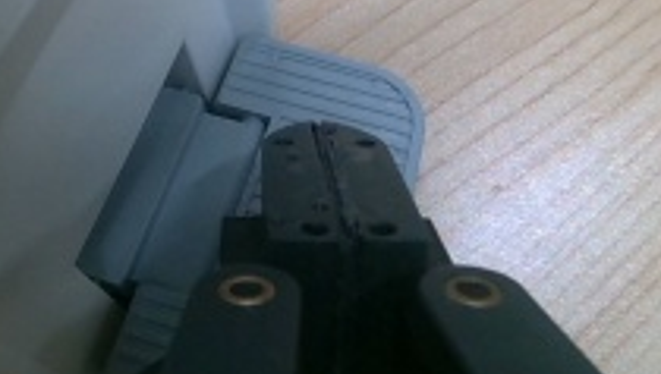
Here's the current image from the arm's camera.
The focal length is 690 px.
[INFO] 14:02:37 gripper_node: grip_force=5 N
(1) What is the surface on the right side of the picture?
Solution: It is a light wood-grain surface.
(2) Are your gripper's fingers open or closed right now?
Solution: Closed.
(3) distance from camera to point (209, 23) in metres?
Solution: 0.120
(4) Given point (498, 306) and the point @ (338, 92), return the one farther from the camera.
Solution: point @ (338, 92)
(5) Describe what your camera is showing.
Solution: Your dark gripper is in front of a grey ridged plastic piece with a rounded corner, which sits beside a pale grey body on a light wood-grain surface.
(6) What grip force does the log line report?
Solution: 5 N
